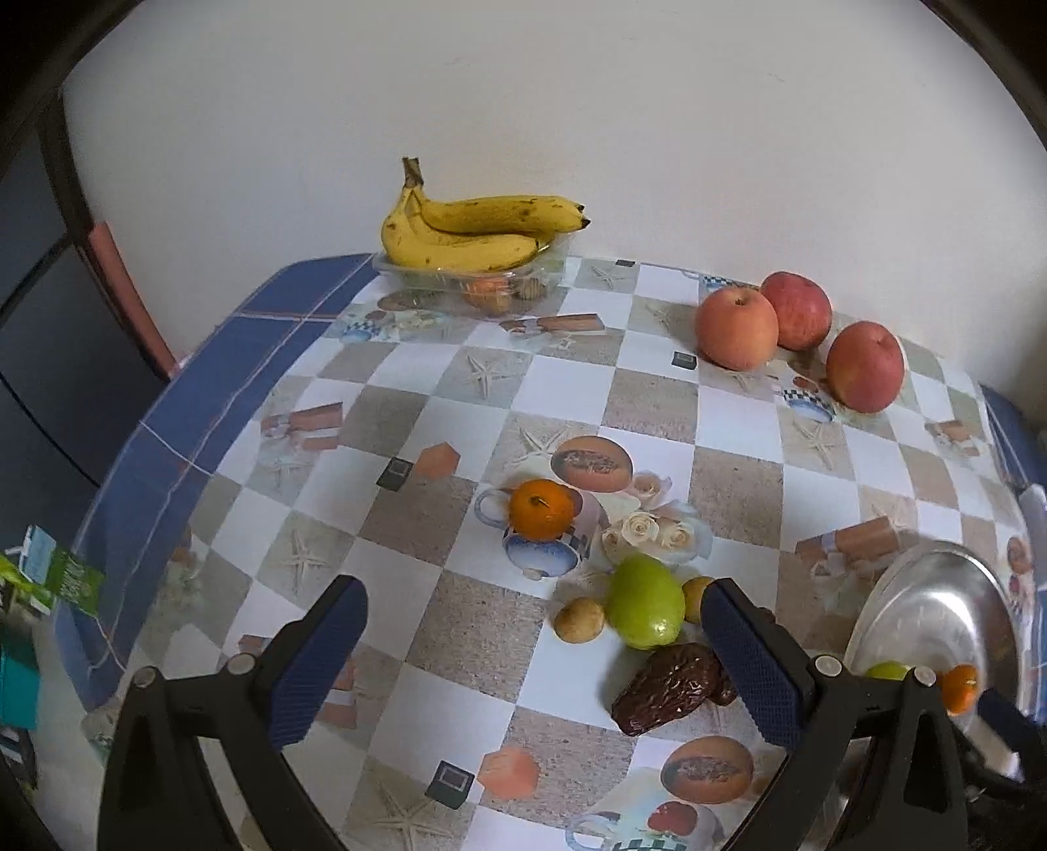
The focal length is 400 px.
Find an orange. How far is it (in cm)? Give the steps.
Pixel: (543, 503)
Endpoints: (508, 509), (574, 509)
Apparent size = 574 - 508 = 66 px
Actual size ≈ 3.8 cm
Distance = focal length · actual size / apparent size = 400 · 3.8 / 66 = 23.0 cm
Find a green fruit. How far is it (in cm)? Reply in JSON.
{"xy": [645, 607], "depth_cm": 17.9}
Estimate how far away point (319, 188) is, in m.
0.432
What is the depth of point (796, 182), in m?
0.268
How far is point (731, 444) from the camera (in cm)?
25.9
